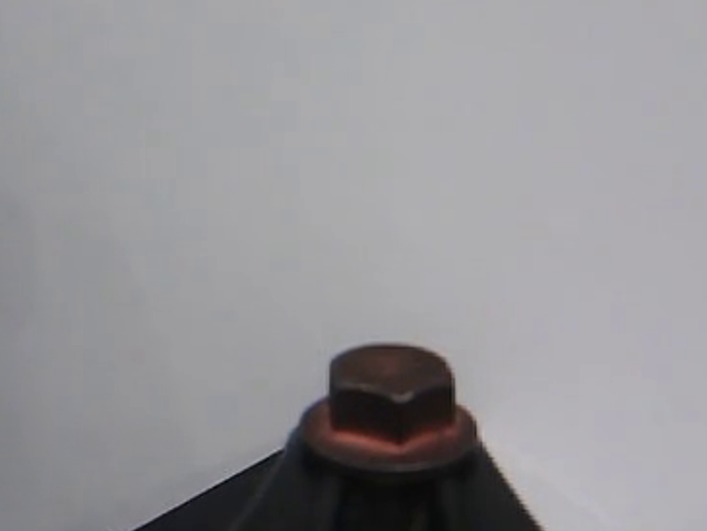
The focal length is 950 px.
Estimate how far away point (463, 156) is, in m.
0.686
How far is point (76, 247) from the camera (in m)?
0.926
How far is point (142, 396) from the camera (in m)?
0.915
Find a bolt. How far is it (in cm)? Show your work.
Location: (390, 392)
Opposite edges: (330, 394), (454, 394)
Size in pixels = 454 - 330 = 124 px
True size ~ 1.3 cm
Depth = focal length * true size / size in pixels = 950 * 1.3 / 124 = 10.0 cm
